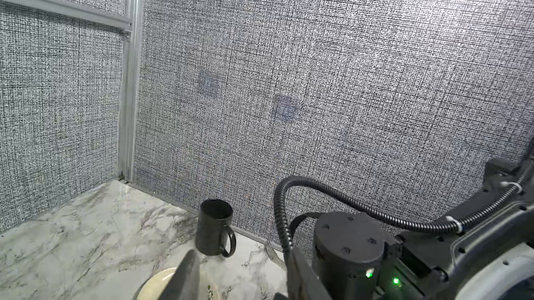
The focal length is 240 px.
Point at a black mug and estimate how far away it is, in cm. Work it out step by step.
Position in the image: (213, 227)
Edges: (197, 225), (231, 229)
Span in pixels = √((231 − 197)² + (229 − 225)²) = 34 px
Actual span ≈ 7.9 cm
Distance from the camera = focal length × actual span / span in pixels = 240 × 7.9 / 34 = 55.8 cm
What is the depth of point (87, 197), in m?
0.652
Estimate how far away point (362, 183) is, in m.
0.593
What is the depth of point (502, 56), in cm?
46.7
